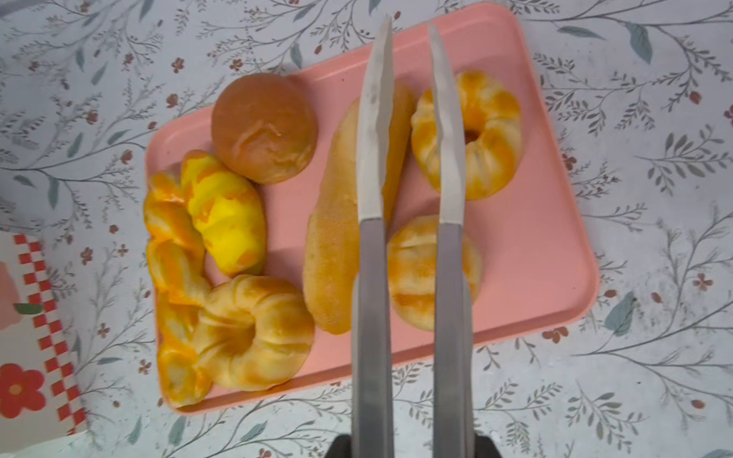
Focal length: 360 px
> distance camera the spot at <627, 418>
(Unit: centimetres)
23 centimeters, roughly.
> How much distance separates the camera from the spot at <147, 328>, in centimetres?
Somewhere near 38 centimeters.
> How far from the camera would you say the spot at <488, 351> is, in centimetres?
27 centimeters, roughly.
